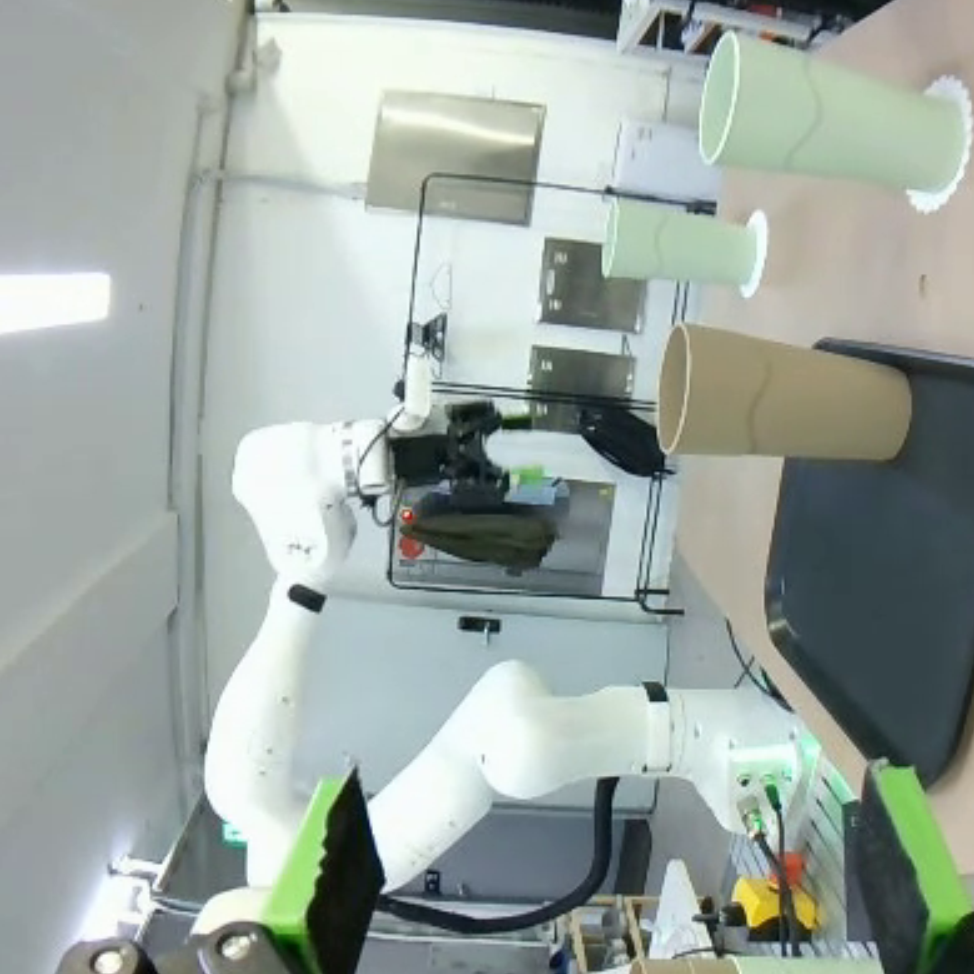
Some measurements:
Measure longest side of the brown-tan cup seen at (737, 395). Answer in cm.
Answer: 17.0 centimetres
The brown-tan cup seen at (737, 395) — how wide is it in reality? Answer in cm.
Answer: 7.1 centimetres
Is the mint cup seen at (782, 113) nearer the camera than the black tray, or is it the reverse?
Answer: the mint cup
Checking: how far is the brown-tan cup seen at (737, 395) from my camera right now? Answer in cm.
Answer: 54.5 centimetres
